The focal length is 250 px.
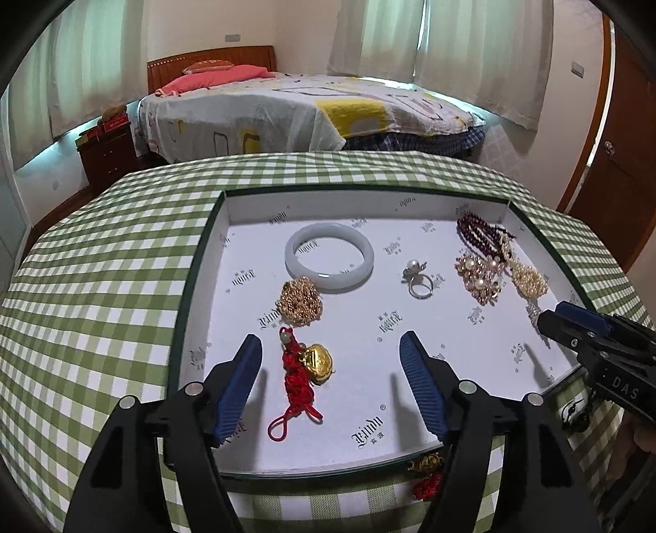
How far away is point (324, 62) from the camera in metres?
1.677

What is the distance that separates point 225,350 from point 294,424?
0.061 meters

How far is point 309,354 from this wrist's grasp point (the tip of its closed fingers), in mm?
16

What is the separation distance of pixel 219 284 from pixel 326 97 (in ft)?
1.727

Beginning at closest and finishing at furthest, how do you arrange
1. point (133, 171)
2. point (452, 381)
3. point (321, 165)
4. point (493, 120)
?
point (452, 381) → point (321, 165) → point (493, 120) → point (133, 171)

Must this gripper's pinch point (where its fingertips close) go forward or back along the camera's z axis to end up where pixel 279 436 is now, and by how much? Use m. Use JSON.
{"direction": "back", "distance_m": 0.022}

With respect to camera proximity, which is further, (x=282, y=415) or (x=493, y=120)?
(x=493, y=120)

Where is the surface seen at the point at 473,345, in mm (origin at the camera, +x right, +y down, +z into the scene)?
(100, 50, 153)

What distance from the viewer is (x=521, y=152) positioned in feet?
3.765

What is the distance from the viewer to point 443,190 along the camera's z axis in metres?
0.236

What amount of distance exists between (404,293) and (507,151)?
1.726 m

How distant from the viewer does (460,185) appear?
12.49 inches

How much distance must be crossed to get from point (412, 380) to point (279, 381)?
2.87 inches

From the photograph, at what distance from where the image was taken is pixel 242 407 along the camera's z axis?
82 millimetres

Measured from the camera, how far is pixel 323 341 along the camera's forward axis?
0.492 feet

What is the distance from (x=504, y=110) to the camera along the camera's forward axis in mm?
1032

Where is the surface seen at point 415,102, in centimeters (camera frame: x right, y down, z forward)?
(36.2, -74.8, 86.5)

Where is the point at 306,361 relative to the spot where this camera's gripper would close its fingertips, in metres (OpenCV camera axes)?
(-0.014, 0.013, 0.001)

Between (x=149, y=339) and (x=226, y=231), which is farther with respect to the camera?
(x=226, y=231)

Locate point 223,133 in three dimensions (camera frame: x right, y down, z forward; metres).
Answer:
(-0.329, -0.428, 0.624)

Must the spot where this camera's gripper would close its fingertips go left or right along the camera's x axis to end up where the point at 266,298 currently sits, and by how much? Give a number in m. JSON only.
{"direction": "left", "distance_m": 0.045}

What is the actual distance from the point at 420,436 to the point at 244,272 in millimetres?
163

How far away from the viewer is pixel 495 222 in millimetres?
268

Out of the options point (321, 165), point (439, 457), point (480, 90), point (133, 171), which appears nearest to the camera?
point (439, 457)

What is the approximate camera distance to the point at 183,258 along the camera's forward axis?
0.628 ft

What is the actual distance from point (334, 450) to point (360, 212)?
0.202 meters

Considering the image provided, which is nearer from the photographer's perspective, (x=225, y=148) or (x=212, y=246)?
(x=212, y=246)
